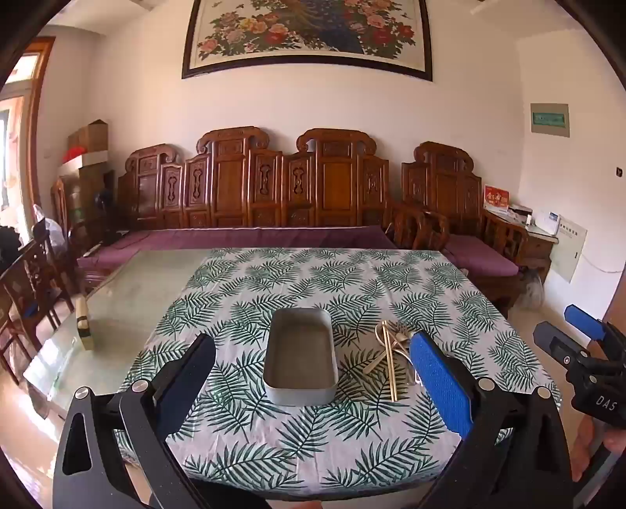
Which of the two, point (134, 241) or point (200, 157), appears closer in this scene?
point (134, 241)

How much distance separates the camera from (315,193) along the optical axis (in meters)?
1.495

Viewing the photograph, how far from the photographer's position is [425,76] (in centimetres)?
117.0

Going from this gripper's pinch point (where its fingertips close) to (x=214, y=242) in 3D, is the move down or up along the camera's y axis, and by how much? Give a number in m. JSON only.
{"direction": "up", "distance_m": 0.169}

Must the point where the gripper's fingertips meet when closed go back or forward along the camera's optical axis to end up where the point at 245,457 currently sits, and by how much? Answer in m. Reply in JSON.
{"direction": "forward", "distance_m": 0.131}

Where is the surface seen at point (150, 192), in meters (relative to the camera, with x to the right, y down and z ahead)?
(-1.229, -0.563, 1.459)

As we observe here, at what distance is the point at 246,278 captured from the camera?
721 mm

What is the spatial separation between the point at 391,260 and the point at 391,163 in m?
0.959

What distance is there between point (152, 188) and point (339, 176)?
137.6cm

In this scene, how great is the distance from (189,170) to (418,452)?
1.833 metres

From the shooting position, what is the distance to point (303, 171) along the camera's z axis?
146.3 centimetres

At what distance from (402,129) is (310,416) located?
169.9 cm

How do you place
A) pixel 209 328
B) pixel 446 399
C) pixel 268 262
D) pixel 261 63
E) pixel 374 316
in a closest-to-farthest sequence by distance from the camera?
pixel 446 399
pixel 209 328
pixel 374 316
pixel 268 262
pixel 261 63

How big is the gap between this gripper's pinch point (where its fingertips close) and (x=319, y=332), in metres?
0.404

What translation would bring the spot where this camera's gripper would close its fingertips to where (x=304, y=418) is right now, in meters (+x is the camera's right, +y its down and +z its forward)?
(-0.012, 0.211, 0.204)

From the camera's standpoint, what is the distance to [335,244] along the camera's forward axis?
4.063 feet

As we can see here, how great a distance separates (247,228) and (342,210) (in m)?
0.620

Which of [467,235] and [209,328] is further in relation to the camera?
[467,235]

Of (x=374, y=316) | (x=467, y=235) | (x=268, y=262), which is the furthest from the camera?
(x=467, y=235)

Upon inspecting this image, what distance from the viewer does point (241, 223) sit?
1529mm

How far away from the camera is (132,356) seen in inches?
15.71

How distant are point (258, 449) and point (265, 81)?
1.805 meters

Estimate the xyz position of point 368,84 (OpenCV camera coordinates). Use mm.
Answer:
(378, -1224, 1253)

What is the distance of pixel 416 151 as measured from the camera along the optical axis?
1424mm

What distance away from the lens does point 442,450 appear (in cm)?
25.4

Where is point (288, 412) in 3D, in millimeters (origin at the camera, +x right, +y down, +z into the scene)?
(-40, 240, 344)

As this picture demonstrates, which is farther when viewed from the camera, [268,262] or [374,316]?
[268,262]
